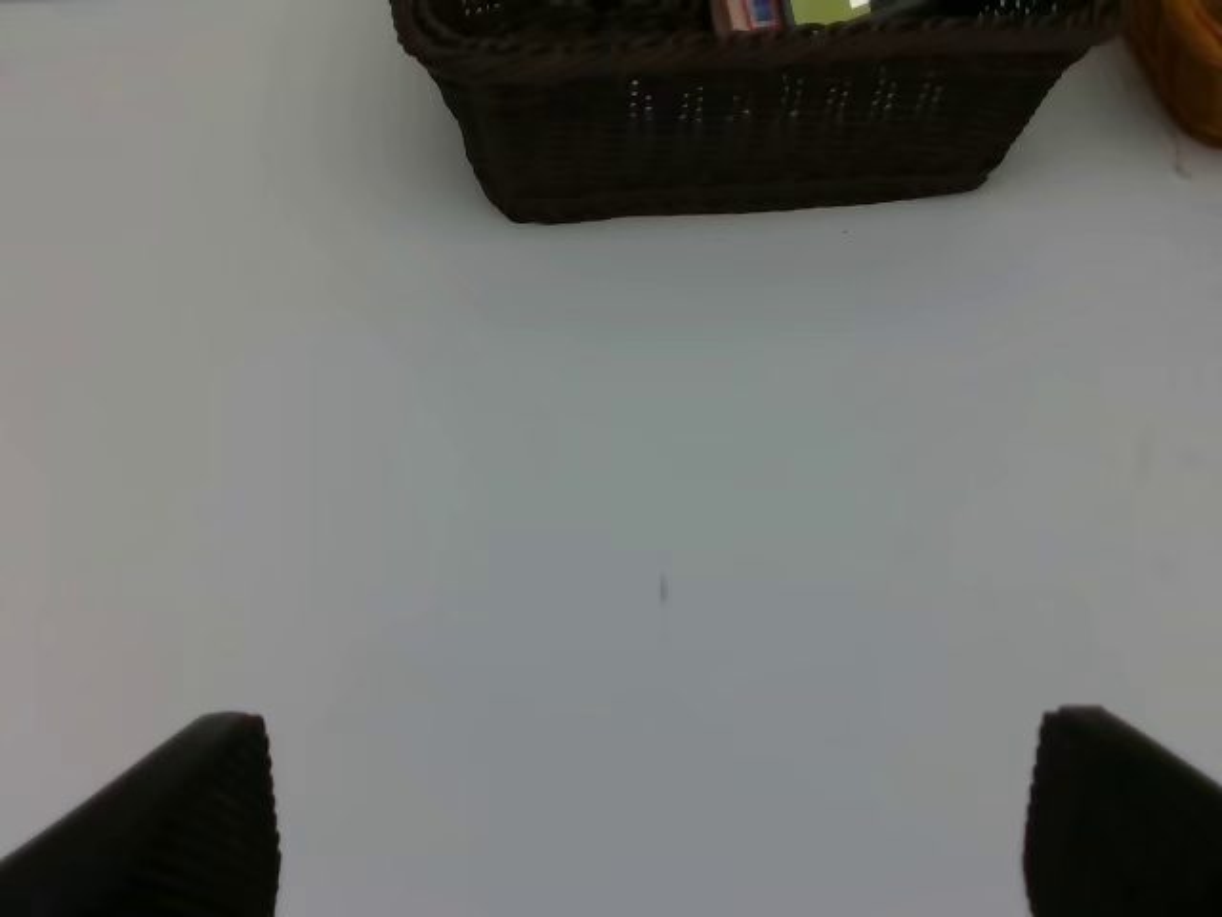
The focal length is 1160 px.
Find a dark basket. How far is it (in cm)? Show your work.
Location: (600, 109)
Opposite edges: (453, 110), (1033, 110)
Size in the image = 1033 - 453 = 580 px
Real size ≈ 24.1 cm
Distance = focal length * real size / size in the image = 1160 * 24.1 / 580 = 48.2 cm
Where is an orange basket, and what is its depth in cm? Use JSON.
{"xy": [1173, 33], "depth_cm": 54.2}
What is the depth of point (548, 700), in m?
0.39
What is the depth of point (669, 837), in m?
0.36
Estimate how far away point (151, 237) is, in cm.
52.2
